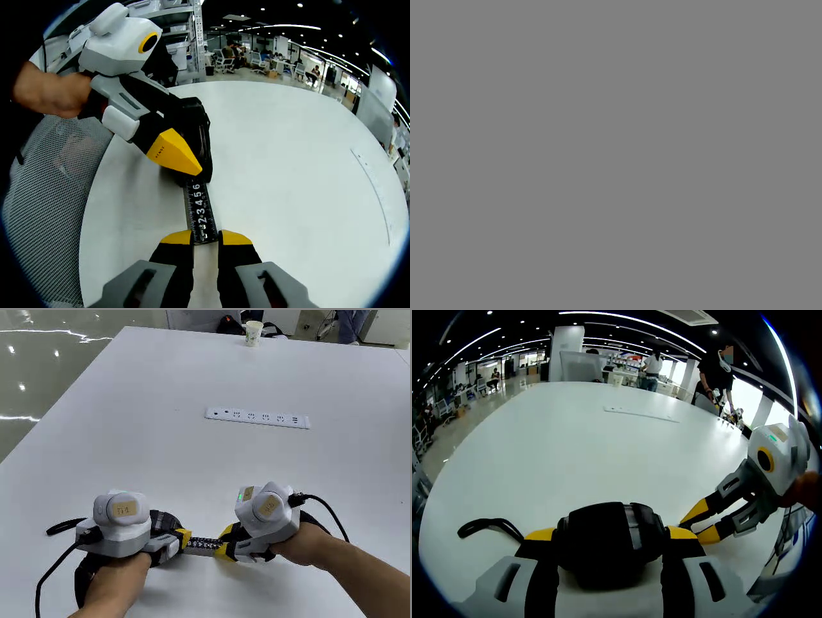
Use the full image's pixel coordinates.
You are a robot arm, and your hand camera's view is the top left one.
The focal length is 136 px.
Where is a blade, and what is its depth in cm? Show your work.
Position in the image: (198, 212)
Endpoints: (186, 214), (211, 208)
Size in the image = √((211 − 186)² + (214 − 208)²) = 26 px
Physical size ≈ 2.4 cm
Depth = focal length × physical size / size in the image = 136 × 2.4 / 26 = 12.6 cm
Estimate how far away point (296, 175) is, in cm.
16.6
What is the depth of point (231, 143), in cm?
21.4
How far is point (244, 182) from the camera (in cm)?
16.4
